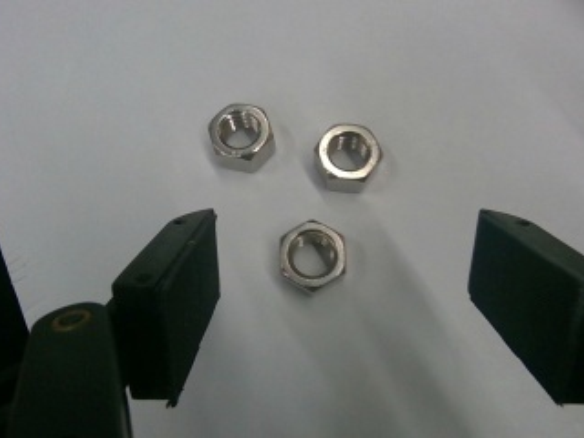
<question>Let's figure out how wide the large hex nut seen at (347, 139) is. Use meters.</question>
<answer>It measures about 0.020 meters.</answer>
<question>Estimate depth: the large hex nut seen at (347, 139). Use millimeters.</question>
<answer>Roughly 138 millimeters.</answer>
